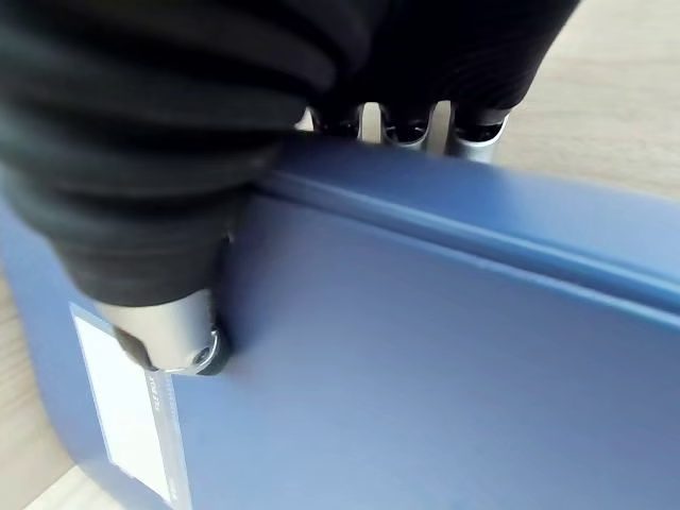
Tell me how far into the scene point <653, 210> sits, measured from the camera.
About 6.9 cm.
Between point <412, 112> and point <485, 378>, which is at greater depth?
Point <412, 112>.
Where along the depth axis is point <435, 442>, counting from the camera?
About 8.0 cm.
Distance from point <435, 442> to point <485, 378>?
About 2.4 cm.
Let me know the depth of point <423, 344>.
About 7.2 cm.
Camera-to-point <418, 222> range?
About 7.0 cm.
